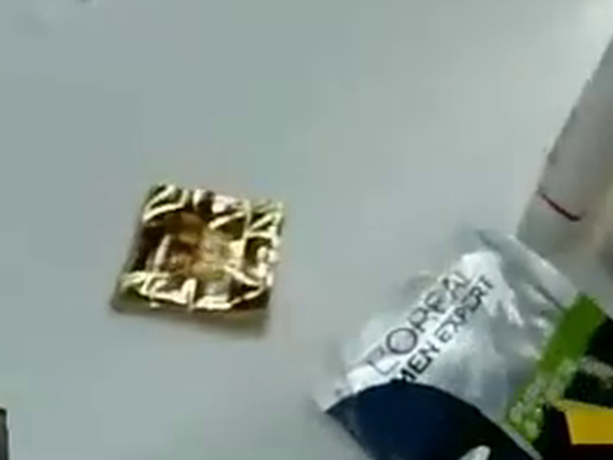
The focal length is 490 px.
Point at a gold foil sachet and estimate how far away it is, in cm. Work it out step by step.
Location: (204, 253)
Opposite edges: (132, 243), (274, 268)
Size in pixels = √((274 - 132)² + (268 - 243)²) = 144 px
Physical size ≈ 6.1 cm
Depth = focal length × physical size / size in pixels = 490 × 6.1 / 144 = 20.8 cm
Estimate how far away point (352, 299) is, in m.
0.191
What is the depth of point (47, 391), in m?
0.165
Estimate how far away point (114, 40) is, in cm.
30.6
